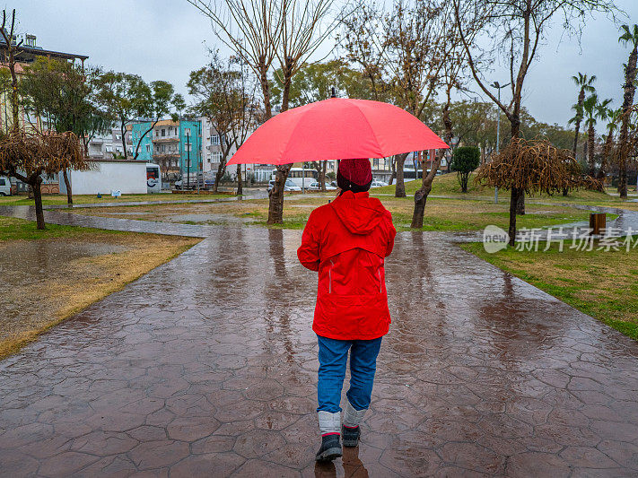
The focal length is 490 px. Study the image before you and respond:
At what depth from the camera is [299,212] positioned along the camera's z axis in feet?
71.5

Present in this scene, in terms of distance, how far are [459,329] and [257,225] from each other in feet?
38.5

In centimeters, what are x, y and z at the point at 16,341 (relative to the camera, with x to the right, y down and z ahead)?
(-306, 104, 497)

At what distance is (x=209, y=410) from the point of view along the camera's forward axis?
349cm

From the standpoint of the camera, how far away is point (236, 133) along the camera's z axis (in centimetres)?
4312

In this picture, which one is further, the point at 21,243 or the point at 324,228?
the point at 21,243

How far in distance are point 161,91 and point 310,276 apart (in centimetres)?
3884

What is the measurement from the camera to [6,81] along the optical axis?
3147 cm

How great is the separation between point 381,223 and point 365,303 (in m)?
0.46

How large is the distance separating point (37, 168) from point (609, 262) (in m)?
14.1

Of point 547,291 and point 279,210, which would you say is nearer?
point 547,291

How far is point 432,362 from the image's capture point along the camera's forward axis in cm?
443

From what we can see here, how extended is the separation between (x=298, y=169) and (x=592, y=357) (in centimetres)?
6136

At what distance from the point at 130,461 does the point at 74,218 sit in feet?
59.6

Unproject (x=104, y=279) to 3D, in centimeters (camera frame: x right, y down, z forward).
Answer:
(-351, 66, 803)

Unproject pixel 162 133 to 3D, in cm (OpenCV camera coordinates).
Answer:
(-2533, -1719, 7940)

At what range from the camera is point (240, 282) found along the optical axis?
7913 mm

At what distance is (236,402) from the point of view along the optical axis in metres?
3.61

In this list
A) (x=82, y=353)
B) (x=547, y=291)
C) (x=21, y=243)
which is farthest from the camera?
(x=21, y=243)

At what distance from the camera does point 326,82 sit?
132 feet

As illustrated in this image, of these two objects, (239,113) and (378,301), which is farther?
(239,113)

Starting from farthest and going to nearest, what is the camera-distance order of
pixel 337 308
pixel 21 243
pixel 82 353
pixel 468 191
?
pixel 468 191, pixel 21 243, pixel 82 353, pixel 337 308

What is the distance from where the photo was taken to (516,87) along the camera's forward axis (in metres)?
13.9
